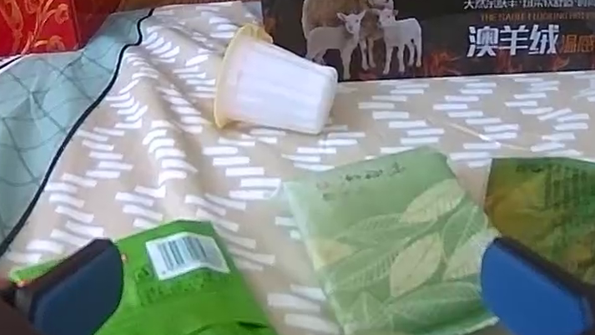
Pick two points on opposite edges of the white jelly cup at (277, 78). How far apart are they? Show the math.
Actual size ≈ 5.0 cm
Endpoints: (216, 75), (337, 82)
Apparent size = sqrt((337 - 216)^2 + (82 - 75)^2) = 121 px
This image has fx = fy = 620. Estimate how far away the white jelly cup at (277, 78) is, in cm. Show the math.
Depth = focal length * actual size / apparent size = 620 * 5.0 / 121 = 25.6 cm
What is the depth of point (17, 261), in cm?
19.5
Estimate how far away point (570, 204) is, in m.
0.200
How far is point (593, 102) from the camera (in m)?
0.271
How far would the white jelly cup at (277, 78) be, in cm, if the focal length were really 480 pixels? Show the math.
Depth = focal length * actual size / apparent size = 480 * 5.0 / 121 = 19.8 cm
